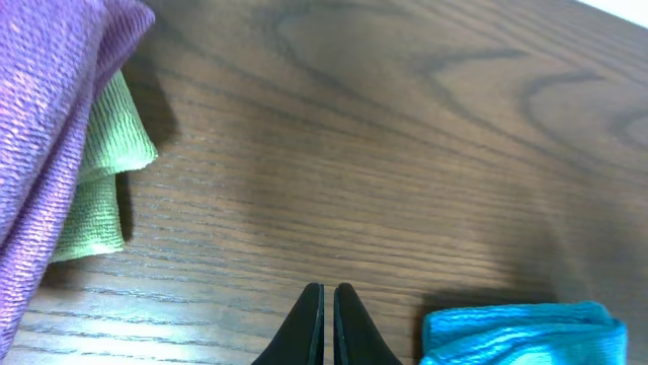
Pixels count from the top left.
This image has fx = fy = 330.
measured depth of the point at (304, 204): 201 millimetres
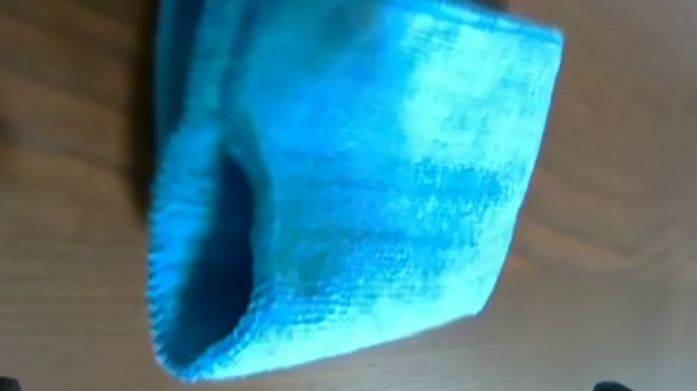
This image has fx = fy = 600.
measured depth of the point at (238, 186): 130 millimetres
